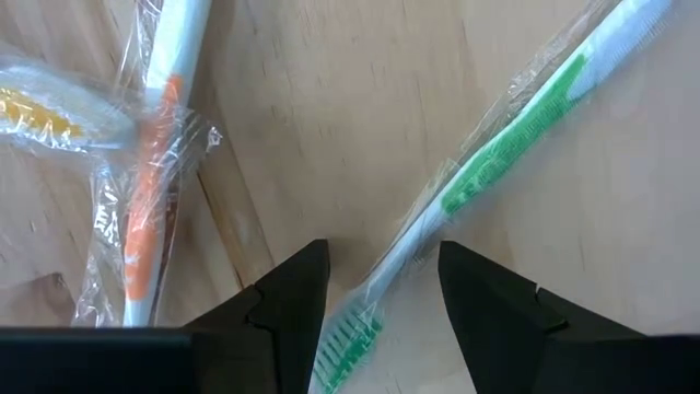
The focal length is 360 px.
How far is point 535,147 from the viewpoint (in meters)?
0.11

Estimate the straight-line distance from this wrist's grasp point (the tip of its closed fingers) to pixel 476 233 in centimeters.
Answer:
3.0

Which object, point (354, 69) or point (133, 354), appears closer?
point (133, 354)

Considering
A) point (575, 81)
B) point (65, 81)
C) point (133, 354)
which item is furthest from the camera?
point (575, 81)

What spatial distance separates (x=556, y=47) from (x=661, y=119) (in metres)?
0.05

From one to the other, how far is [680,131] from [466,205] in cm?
8.1

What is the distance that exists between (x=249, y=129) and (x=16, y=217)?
61 mm

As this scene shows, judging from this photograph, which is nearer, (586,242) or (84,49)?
(84,49)

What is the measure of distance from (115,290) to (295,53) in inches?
3.15

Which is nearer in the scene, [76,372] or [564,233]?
[76,372]

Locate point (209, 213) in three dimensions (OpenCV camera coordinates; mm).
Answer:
(-38, 4, 95)

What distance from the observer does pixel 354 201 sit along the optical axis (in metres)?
0.10

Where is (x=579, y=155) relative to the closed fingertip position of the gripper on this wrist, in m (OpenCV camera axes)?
(0.063, -0.033, 0.004)

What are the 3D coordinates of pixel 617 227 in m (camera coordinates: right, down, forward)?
(0.090, 0.009, 0.120)

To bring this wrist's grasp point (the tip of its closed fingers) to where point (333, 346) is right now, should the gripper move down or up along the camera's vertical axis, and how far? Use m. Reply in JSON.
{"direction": "down", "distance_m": 0.025}

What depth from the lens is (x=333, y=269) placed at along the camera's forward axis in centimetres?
10.5

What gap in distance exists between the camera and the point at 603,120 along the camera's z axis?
0.370ft

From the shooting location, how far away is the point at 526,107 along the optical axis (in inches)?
4.17

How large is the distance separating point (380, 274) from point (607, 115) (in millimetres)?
89

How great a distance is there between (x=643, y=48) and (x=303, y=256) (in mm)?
124

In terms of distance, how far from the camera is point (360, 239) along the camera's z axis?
105mm

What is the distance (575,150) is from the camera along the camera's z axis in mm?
113

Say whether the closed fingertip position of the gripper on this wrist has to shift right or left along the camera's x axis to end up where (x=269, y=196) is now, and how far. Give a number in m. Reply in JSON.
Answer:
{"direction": "left", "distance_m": 0.033}

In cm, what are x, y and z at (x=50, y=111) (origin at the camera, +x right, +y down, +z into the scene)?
(-7.0, -2.1, 8.1)

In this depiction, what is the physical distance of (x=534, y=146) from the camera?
0.361 feet

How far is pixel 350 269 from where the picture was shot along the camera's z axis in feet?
0.35

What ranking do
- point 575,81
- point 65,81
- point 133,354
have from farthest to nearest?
1. point 575,81
2. point 65,81
3. point 133,354
